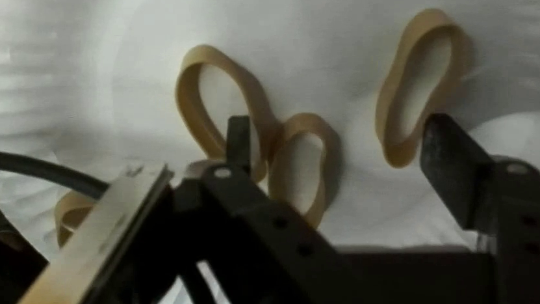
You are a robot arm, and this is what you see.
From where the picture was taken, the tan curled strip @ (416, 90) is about 16.8 centimetres away.
